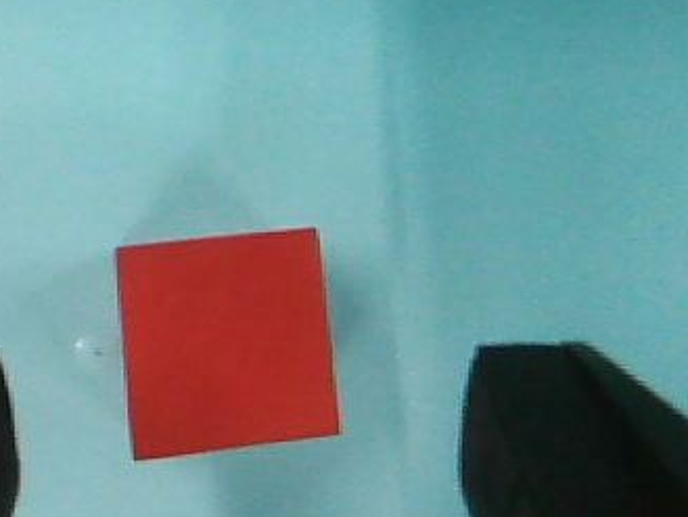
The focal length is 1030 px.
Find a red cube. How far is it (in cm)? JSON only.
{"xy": [228, 342], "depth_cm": 17.2}
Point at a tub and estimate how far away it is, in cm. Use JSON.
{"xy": [555, 47], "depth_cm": 23.4}
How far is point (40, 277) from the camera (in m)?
0.21
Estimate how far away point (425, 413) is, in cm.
22.1
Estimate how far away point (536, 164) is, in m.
0.23
